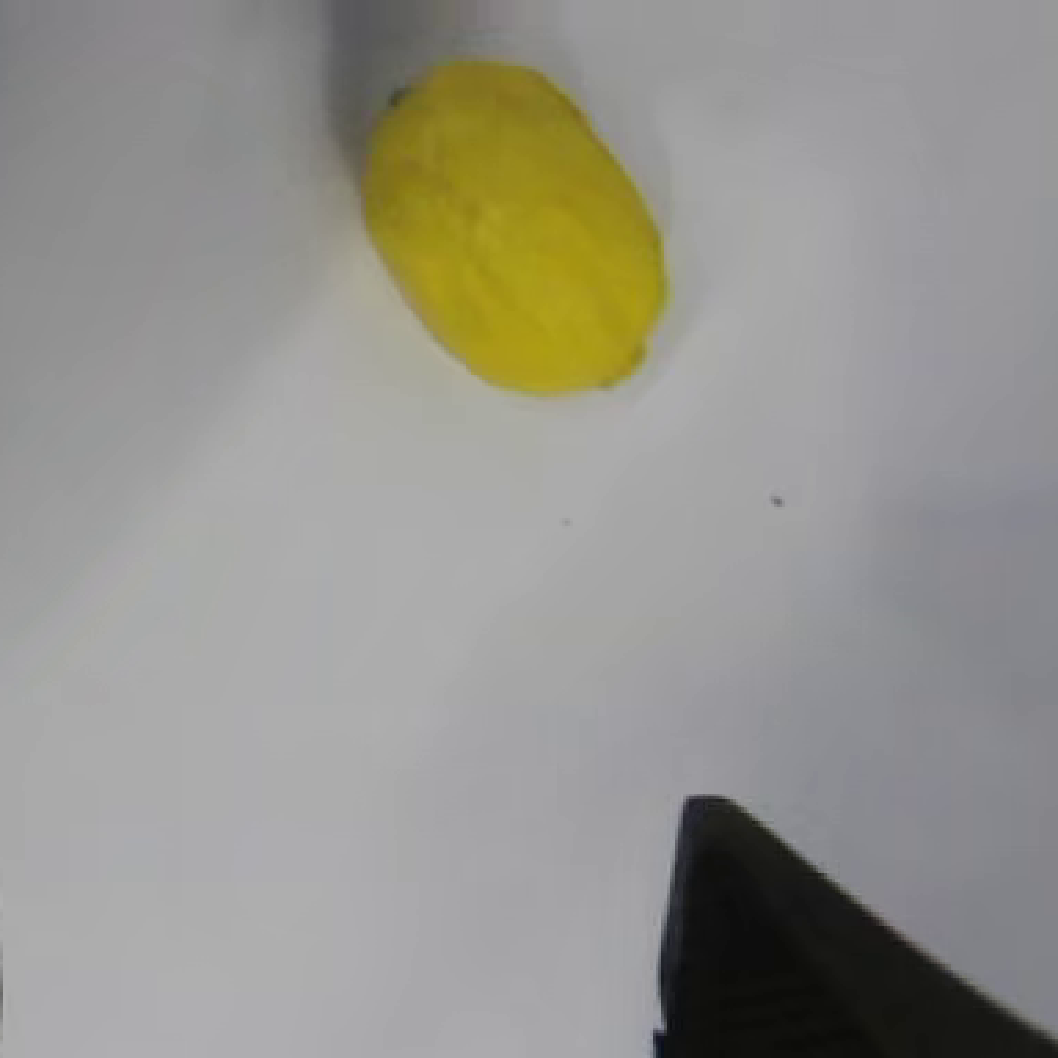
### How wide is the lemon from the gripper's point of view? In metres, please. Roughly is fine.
~0.05 m.

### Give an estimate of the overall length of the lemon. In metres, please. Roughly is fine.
~0.07 m.

